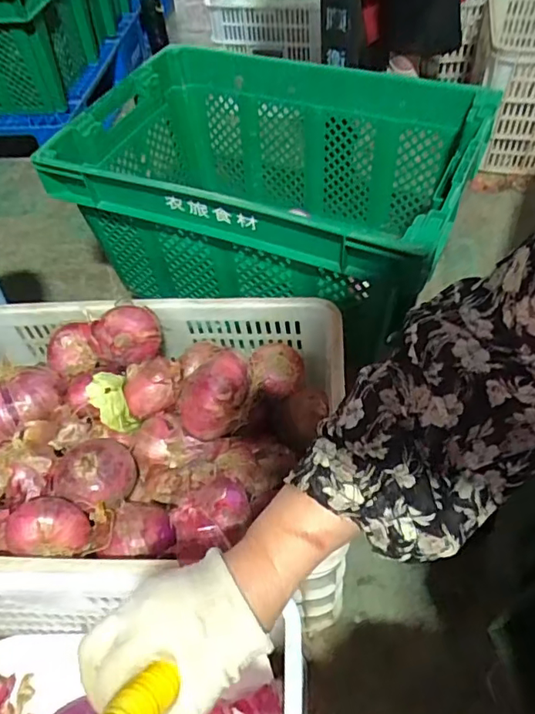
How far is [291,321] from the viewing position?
744mm

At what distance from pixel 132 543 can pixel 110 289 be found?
0.766 metres

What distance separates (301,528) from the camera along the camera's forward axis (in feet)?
1.103

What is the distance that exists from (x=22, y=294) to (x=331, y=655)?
1039 mm

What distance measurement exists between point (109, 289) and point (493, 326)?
1014mm

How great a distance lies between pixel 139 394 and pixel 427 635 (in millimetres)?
499

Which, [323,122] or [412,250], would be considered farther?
[323,122]

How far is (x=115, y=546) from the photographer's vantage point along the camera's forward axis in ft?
1.841

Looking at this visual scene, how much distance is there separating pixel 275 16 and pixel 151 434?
53.55 inches

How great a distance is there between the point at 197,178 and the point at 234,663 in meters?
1.023

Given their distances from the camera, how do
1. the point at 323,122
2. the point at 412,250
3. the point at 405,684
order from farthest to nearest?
the point at 323,122
the point at 405,684
the point at 412,250

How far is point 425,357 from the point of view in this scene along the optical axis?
36.0 centimetres

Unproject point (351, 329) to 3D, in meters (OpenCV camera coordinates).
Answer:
(0.123, -0.040, 0.790)

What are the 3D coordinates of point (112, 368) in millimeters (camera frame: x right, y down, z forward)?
(-209, 16, 723)

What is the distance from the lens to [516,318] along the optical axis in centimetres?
32.5

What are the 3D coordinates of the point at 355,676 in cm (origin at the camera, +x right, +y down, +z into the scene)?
(11.6, 41.9, 70.3)

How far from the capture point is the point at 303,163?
1041 mm

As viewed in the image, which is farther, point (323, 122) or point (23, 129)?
point (23, 129)

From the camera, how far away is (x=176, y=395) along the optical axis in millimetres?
671

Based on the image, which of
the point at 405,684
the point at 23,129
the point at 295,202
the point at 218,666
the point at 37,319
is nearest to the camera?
the point at 218,666

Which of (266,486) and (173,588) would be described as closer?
(173,588)

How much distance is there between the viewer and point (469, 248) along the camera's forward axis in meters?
1.266

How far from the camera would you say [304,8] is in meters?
1.500
